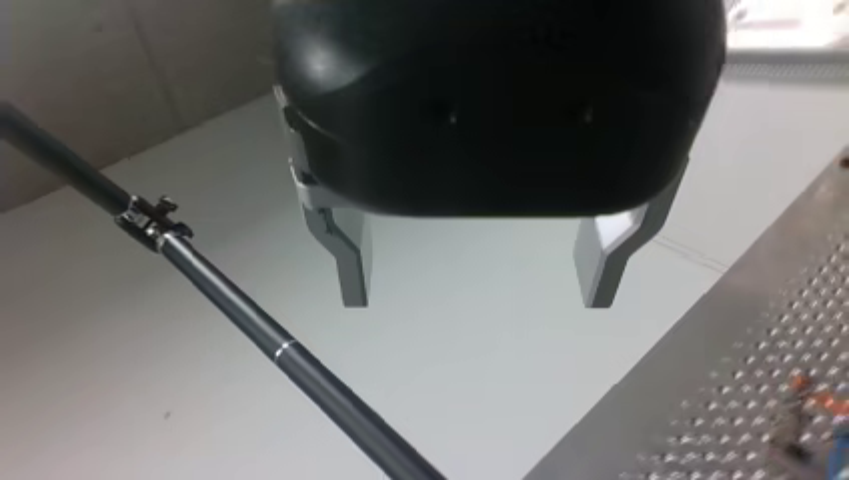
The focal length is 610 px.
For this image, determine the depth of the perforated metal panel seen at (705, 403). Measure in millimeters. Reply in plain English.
470mm from the camera.
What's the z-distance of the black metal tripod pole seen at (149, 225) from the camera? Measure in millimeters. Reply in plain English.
Roughly 727mm from the viewpoint.
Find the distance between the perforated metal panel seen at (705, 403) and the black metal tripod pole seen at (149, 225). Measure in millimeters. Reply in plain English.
My estimate is 621mm.
